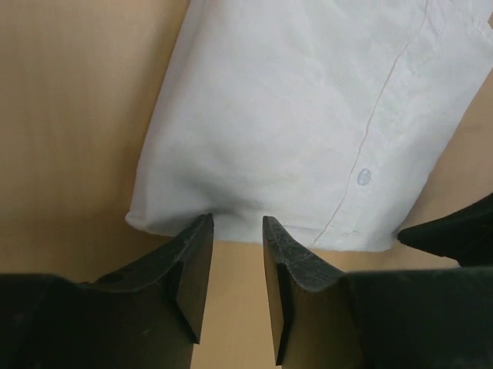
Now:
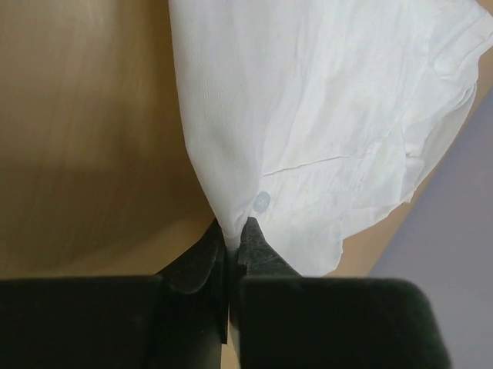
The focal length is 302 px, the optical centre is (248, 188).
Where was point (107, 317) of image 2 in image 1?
on the gripper
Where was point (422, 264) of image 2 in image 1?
out of view
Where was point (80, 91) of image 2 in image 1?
[45, 49]
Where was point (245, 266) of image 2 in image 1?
on the gripper
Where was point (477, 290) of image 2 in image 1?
out of view
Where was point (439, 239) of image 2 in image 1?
out of view
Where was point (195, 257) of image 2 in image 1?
on the gripper
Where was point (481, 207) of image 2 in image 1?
out of view
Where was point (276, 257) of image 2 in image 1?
on the gripper
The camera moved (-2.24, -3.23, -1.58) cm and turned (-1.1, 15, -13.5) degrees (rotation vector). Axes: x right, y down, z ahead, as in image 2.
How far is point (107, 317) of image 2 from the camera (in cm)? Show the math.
In image 1: it moves with the camera, so can't triangulate
Estimated depth ~ 3.1 cm
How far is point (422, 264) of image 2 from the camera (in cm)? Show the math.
In image 1: out of view, so can't triangulate
Estimated depth ~ 72.1 cm
